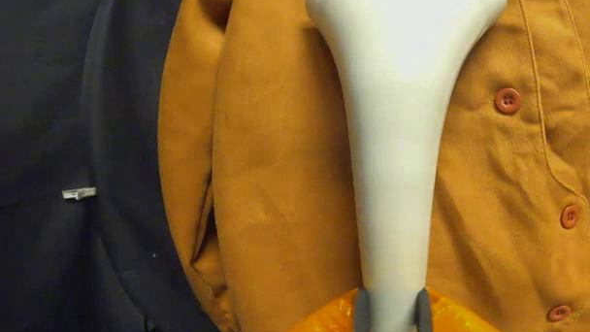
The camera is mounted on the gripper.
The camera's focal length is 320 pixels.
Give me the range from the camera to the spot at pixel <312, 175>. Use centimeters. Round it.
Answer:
Looks like 18 centimeters.
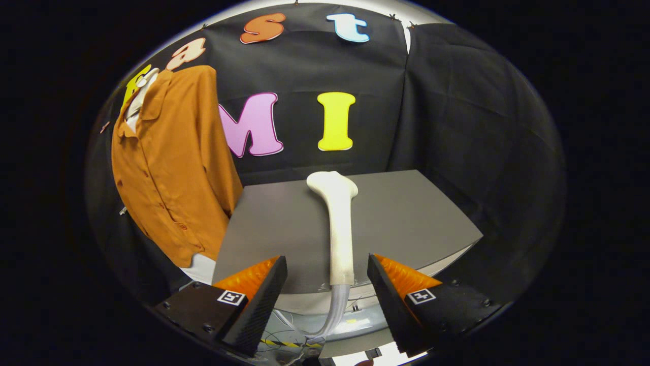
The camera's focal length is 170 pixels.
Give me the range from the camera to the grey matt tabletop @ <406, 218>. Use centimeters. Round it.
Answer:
Looks like 30 centimeters.
